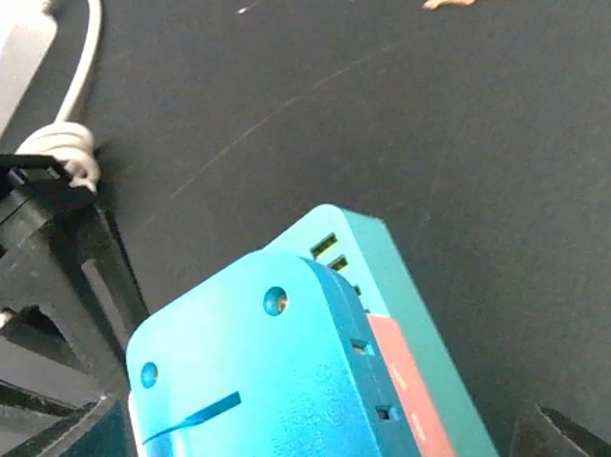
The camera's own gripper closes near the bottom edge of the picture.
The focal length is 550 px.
Q1. Gripper needs to face the power strip located at (25,28). What's the shift across and up/down?
A1. 228 mm to the left, 42 mm up

Q2. How far is it, along the gripper's heading, from the fingertips to the power strip located at (25,28)?
A2. 369 mm

